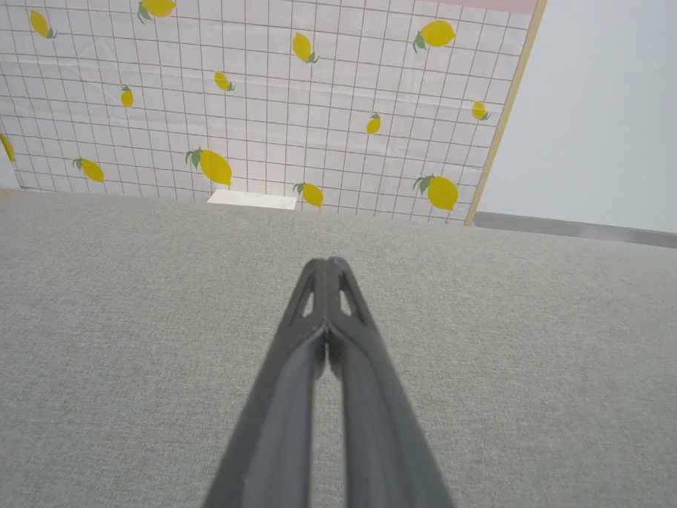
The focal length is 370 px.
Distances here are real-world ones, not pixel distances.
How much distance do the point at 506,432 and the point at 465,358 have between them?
0.182ft

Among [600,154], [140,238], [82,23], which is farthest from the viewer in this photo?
[600,154]

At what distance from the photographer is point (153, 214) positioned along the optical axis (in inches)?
15.84

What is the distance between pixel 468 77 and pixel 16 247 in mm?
850

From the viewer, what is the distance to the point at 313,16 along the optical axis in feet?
2.409

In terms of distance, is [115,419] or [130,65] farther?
[130,65]

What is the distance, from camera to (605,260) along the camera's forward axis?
42.7cm

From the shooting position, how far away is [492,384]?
0.255 metres

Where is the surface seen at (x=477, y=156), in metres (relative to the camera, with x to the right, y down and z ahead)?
(0.333, -0.237, 0.894)

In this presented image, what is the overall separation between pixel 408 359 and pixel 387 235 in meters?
0.178

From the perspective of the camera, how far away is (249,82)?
80.3 centimetres

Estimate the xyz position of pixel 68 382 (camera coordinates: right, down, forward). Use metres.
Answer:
(-0.168, 0.081, 0.214)

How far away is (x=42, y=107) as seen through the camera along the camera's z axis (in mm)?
832

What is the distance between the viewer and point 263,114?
2.767 feet

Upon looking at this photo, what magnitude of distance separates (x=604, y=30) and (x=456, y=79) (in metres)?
0.404

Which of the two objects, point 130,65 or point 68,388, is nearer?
point 68,388

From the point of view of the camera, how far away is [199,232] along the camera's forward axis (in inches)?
14.77

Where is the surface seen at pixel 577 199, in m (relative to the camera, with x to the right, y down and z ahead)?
(0.713, -0.165, 1.122)

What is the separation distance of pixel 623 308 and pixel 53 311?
48.6cm

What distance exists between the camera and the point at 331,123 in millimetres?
854

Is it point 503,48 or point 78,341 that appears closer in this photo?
point 78,341

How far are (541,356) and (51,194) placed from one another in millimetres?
564

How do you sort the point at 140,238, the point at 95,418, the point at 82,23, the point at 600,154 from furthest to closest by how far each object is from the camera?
1. the point at 600,154
2. the point at 82,23
3. the point at 140,238
4. the point at 95,418
